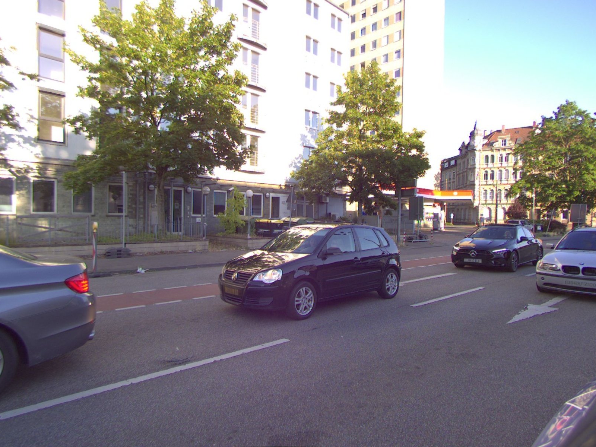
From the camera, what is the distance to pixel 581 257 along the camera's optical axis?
7.54 meters

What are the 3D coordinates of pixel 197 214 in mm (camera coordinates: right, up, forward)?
(-6091, 528, 22236)

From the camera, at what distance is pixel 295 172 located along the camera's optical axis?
28.0 meters

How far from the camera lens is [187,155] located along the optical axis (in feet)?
45.5

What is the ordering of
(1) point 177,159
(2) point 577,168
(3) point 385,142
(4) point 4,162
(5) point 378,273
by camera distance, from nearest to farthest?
(5) point 378,273, (1) point 177,159, (4) point 4,162, (3) point 385,142, (2) point 577,168

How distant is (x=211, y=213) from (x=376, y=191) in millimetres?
11165

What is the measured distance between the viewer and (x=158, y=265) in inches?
467

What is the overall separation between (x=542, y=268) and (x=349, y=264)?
177 inches

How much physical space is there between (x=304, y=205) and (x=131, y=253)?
16774 mm

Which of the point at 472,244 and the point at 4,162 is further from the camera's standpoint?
the point at 4,162

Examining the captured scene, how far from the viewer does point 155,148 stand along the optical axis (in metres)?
15.6

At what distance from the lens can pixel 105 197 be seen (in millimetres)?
22326

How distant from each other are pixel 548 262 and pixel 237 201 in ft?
46.4

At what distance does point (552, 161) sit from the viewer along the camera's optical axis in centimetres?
4722

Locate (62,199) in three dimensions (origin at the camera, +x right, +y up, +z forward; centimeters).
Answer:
(-1112, 110, 1694)

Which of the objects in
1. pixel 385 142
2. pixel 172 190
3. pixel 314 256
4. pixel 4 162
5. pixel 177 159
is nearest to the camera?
pixel 314 256

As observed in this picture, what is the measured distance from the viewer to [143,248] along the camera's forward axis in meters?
14.1

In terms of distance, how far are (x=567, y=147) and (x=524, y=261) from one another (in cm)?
4359

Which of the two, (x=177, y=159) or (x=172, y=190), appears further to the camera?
(x=172, y=190)

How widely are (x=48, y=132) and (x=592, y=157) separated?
57.9m

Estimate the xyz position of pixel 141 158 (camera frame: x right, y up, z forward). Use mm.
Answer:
(-6861, 2744, 15889)

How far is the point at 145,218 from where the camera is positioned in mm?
19727

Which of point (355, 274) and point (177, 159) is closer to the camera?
point (355, 274)
